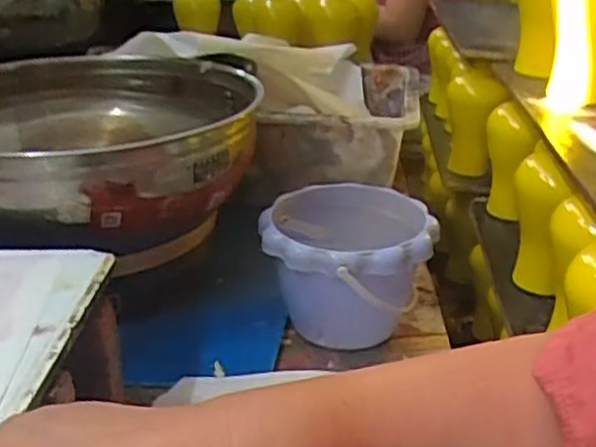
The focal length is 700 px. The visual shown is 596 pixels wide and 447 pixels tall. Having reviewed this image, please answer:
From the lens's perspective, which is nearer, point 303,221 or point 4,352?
point 4,352

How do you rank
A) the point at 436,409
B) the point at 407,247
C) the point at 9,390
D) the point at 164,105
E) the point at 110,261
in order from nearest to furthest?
1. the point at 436,409
2. the point at 9,390
3. the point at 110,261
4. the point at 407,247
5. the point at 164,105

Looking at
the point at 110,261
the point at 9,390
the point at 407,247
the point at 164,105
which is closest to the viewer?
the point at 9,390

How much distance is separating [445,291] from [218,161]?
854mm

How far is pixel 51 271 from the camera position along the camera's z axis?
0.500 m

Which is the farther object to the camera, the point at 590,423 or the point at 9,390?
the point at 9,390

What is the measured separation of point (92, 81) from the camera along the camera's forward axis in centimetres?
88.4

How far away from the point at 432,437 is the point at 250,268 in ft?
1.426

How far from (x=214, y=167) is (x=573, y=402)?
0.365 metres

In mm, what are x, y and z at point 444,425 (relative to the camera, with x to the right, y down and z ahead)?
(70, 97, 334)

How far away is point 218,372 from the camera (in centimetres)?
61.6

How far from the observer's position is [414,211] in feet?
2.273

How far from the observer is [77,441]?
11.05 inches

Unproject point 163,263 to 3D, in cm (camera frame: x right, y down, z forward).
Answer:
(-12.5, 3.7, 66.0)

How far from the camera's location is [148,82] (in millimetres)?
851

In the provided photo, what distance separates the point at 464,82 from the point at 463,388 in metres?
0.953

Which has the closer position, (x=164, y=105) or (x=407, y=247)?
(x=407, y=247)

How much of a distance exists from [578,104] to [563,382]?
1.920 ft

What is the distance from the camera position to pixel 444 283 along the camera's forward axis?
1.350 m

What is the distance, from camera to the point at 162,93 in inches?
33.30

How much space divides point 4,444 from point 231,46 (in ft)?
2.123

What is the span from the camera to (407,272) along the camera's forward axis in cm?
59.2

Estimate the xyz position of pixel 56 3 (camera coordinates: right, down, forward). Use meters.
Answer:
(-0.441, -0.403, 1.314)
